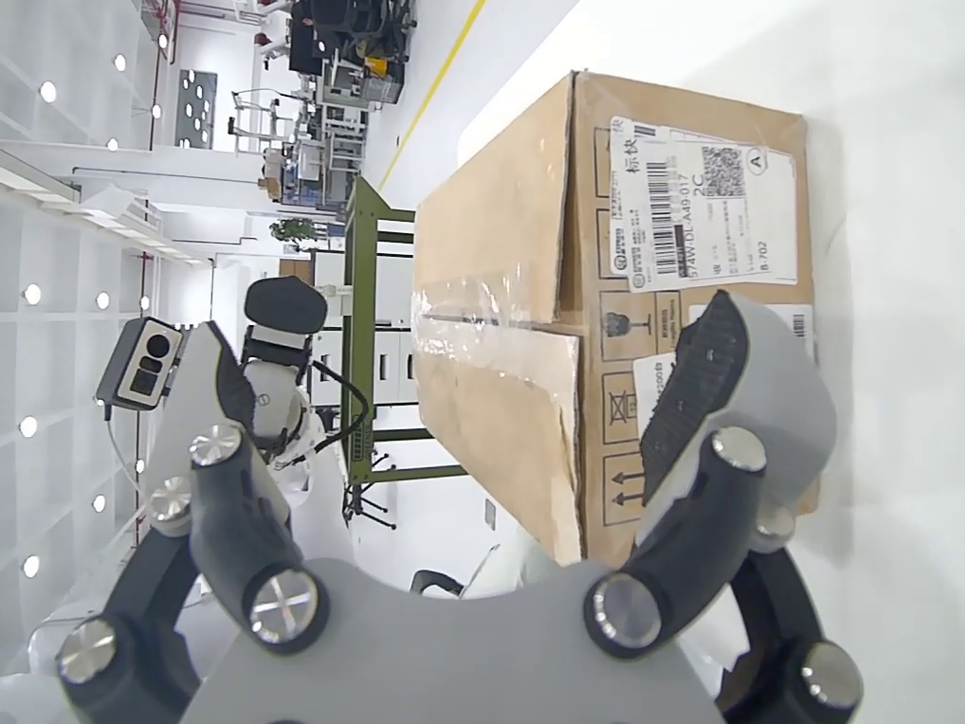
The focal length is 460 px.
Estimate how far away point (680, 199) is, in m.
0.221
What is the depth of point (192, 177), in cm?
535.5
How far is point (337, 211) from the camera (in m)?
5.665
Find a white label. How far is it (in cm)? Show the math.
Position in the image: (701, 209)
Edges: (703, 137), (703, 284)
Apparent size = 284 − 137 = 147 px
Physical size ≈ 7.6 cm
Distance = focal length × physical size ÷ apparent size = 460 × 7.6 ÷ 147 = 23.8 cm
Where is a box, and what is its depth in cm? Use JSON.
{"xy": [562, 272], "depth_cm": 22.0}
